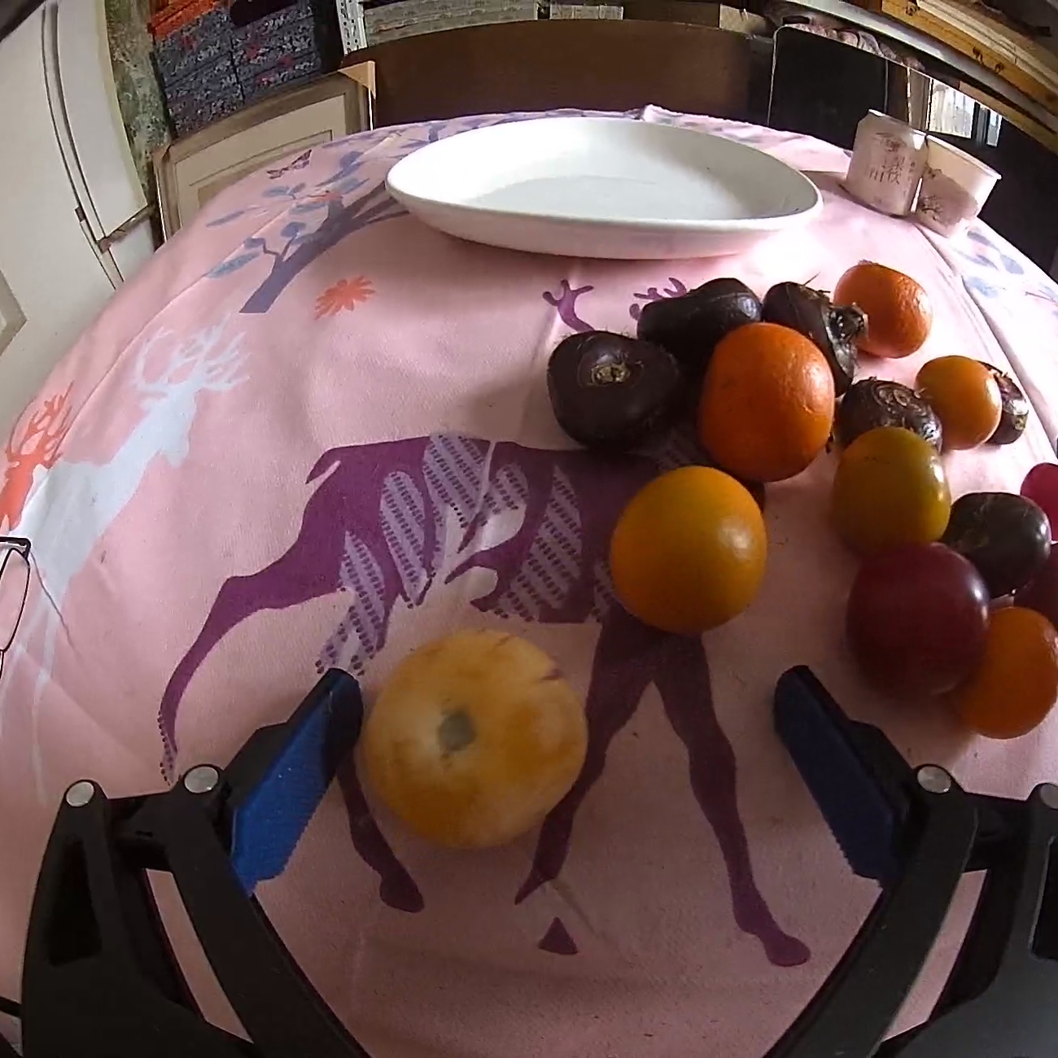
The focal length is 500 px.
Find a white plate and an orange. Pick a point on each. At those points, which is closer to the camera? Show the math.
White plate: at (546, 185), depth ≈ 27.7 cm
Orange: at (686, 556), depth ≈ 10.0 cm
Depths: 10.0 < 27.7
Answer: orange
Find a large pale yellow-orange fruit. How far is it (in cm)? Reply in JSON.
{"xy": [474, 732], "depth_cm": 7.9}
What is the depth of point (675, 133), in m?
0.290
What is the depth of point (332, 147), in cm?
39.2
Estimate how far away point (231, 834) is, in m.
0.056
